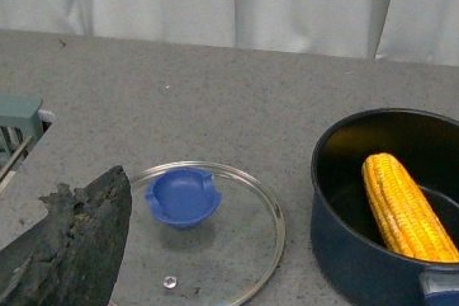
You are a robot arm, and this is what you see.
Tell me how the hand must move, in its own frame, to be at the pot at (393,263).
Right by 5.8cm, then down by 19.7cm, then forward by 15.4cm.
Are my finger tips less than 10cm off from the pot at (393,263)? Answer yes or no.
No.
